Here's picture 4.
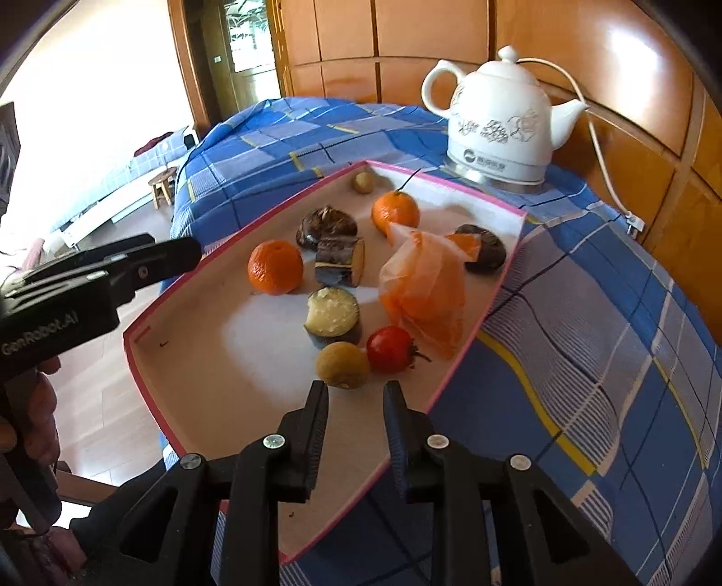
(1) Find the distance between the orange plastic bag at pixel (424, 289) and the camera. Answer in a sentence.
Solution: It's roughly 0.144 meters from the lens.
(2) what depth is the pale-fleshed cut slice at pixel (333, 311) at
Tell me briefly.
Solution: About 0.155 meters from the camera.
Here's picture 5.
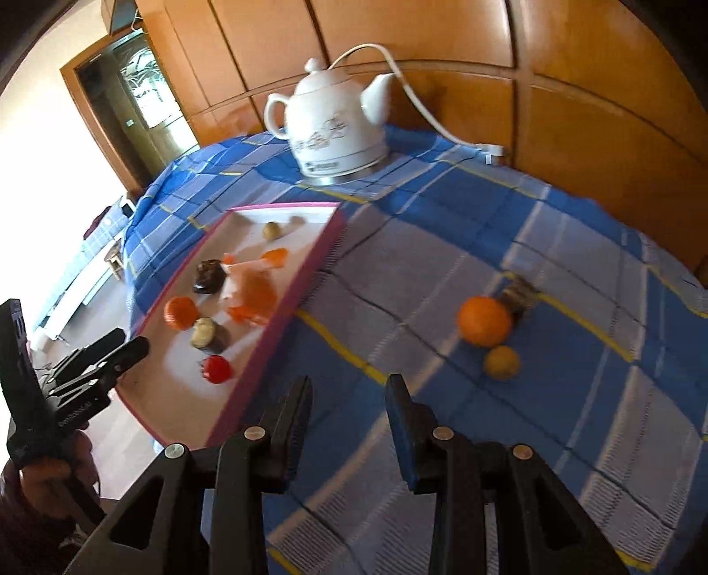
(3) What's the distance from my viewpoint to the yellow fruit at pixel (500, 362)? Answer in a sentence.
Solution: That's 0.170 meters.
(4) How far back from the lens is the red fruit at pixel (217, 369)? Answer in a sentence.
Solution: It's roughly 0.214 meters from the lens.
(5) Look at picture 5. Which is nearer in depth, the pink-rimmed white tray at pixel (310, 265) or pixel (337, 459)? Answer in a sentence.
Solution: The nearer one is pixel (337, 459).
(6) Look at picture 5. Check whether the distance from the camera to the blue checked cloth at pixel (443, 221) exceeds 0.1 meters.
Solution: yes
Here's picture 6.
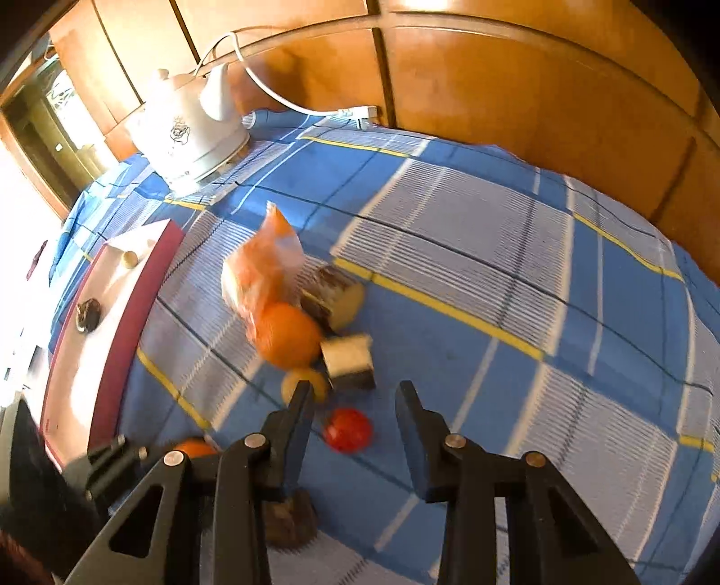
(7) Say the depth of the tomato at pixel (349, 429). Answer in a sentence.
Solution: That's 0.136 meters.
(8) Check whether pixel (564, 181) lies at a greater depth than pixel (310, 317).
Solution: yes
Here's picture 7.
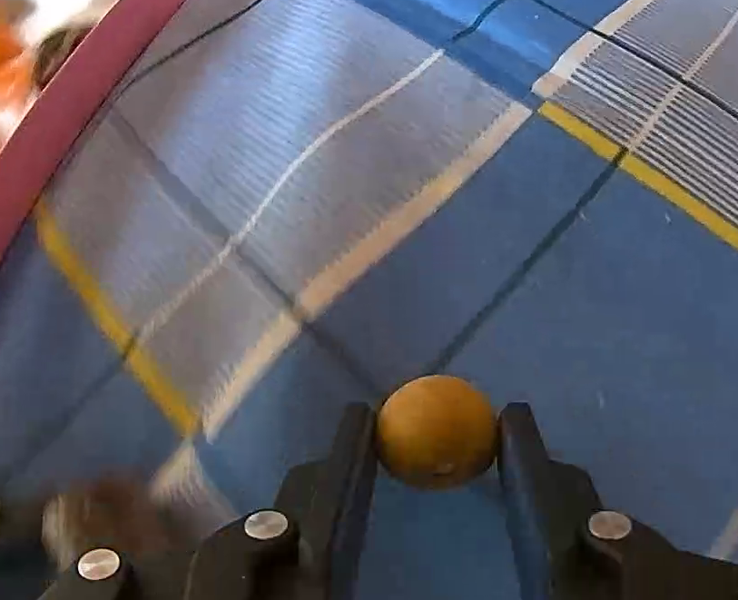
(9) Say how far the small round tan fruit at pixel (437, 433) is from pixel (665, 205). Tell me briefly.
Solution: Roughly 0.112 meters in a straight line.
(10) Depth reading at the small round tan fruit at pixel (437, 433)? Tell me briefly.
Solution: Close to 0.107 meters.
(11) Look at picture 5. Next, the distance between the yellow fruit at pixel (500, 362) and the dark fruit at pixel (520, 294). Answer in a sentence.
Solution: I get 0.058 meters.
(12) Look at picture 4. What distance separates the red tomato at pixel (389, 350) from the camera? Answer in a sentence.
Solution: The depth is 0.144 meters.
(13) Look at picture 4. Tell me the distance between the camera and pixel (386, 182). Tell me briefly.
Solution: About 0.284 meters.
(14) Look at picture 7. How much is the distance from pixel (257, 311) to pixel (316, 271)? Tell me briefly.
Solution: About 0.022 meters.
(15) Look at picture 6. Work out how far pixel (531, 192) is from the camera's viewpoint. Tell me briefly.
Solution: Somewhere near 0.213 meters.
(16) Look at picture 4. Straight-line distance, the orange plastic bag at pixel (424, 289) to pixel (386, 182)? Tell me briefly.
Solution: Just about 0.194 meters.
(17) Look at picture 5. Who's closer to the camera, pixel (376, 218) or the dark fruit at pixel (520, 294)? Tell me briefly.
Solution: Should be the dark fruit at pixel (520, 294).
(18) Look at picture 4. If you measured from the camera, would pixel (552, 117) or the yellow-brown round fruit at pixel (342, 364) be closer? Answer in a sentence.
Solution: That would be the yellow-brown round fruit at pixel (342, 364).
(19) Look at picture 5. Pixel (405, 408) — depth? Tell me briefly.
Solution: Somewhere near 0.092 meters.
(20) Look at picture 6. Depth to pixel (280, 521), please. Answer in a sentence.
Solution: It's 0.112 meters away.
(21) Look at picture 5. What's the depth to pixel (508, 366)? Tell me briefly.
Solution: Around 0.167 meters.
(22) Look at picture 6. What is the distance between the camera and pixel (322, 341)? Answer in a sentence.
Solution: The depth is 0.157 meters.
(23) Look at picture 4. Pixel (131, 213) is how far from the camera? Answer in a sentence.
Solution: Its depth is about 1.632 meters.
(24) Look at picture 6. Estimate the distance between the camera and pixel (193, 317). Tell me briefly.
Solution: Estimated at 0.207 meters.
